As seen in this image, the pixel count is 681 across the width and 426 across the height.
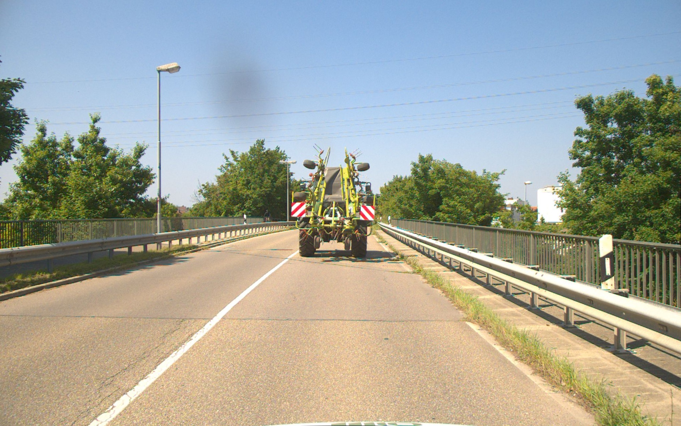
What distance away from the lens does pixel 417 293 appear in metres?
10.9

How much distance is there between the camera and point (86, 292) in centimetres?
1086

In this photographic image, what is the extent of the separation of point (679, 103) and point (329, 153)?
23.4 m

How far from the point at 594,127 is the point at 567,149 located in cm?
405

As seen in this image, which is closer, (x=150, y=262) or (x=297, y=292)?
(x=297, y=292)

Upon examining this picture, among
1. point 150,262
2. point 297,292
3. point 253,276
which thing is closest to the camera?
point 297,292

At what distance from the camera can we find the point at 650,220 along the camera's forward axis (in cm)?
2878

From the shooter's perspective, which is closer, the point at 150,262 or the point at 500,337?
the point at 500,337

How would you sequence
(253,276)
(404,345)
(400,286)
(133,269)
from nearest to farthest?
1. (404,345)
2. (400,286)
3. (253,276)
4. (133,269)

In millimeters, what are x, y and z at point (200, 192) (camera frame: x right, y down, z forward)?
(-17877, -2027, 70370)

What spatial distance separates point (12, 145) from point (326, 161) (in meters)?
8.85

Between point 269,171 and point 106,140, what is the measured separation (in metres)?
39.3

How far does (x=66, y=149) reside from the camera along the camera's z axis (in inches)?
1275

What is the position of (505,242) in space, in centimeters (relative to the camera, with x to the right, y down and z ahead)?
(374, 75, 1344)

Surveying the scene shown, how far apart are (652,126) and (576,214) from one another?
6.20m

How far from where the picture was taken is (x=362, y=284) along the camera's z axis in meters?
12.1

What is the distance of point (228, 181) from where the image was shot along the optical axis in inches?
2788

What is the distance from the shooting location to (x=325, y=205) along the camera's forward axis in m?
19.4

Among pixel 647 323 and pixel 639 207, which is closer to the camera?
pixel 647 323

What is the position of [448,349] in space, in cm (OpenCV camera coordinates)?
(116, 151, 649)

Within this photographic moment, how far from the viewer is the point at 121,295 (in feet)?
34.2

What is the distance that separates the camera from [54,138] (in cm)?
3329

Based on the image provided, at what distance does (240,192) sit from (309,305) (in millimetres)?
56377
